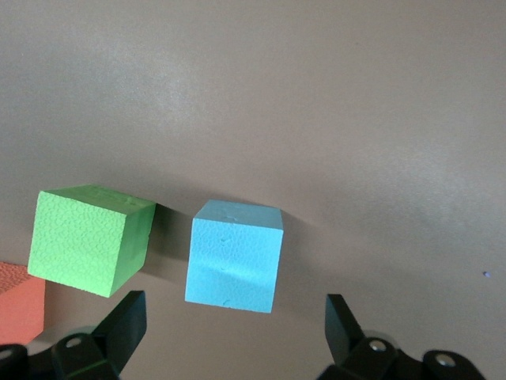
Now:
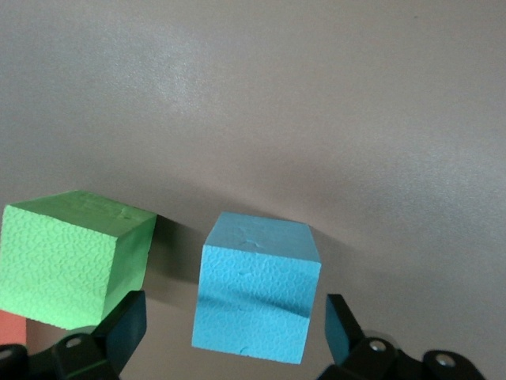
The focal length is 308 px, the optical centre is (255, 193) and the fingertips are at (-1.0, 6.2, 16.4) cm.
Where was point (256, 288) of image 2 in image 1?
[234, 251]
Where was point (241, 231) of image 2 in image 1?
[223, 211]
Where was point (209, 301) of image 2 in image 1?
[197, 262]
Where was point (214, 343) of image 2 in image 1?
[202, 298]
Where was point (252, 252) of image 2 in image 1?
[231, 223]
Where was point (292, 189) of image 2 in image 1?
[265, 180]
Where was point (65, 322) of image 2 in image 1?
[84, 284]
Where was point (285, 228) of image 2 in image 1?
[259, 210]
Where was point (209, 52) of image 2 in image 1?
[197, 72]
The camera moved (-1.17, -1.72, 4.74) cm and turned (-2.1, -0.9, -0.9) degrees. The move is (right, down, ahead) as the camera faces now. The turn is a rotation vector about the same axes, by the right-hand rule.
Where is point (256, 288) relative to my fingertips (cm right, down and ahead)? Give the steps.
Same point in image 1: (234, 251)
Lens distortion: small
Without the rotation = (234, 251) rotated by (2.1, 0.9, 0.9) degrees = (238, 239)
Shift in y = 239 − 288 = -49 px
Pixels from centre = 239 − 193 = 46 px
Depth = (focal length × move down − pixels from centre × move ahead) ÷ shift = (308 × (-1.72) − 46 × 4.74) ÷ (-49) = (-529.76 − 218.04) ÷ (-49) = -747.8 ÷ (-49) = 15.3 cm
Right of the camera = (x − centre x) × depth ÷ focal length = (256 − 255) × 15.3 ÷ 308 = 0.0 cm
Down from the camera = (y − centre y) × depth ÷ focal length = (288 − 193) × 15.3 ÷ 308 = 4.7 cm
From the fingertips = (right, down, depth) − fingertips = (0.0, 4.7, 15.3) − (-1.0, 6.2, 16.4) = (1.0, -1.5, -1.1) cm
Between the fingers? maybe
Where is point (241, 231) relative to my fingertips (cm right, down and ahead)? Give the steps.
Same point in image 1: (223, 211)
Lens distortion: small
Without the rotation = (223, 211) rotated by (2.1, 0.9, 0.9) degrees = (228, 199)
Shift in y = 199 − 231 = -32 px
Pixels from centre = 199 − 193 = 6 px
Depth = (focal length × move down − pixels from centre × move ahead) ÷ shift = (308 × (-1.72) − 6 × 4.74) ÷ (-32) = (-529.76 − 28.44) ÷ (-32) = -558.2 ÷ (-32) = 17.4 cm
Right of the camera = (x − centre x) × depth ÷ focal length = (241 − 255) × 17.4 ÷ 308 = -0.8 cm
Down from the camera = (y − centre y) × depth ÷ focal length = (231 − 193) × 17.4 ÷ 308 = 2.1 cm
From the fingertips = (right, down, depth) − fingertips = (-0.8, 2.1, 17.4) − (-1.0, 6.2, 16.4) = (0.2, -4.1, 1.0) cm
Between the fingers? no
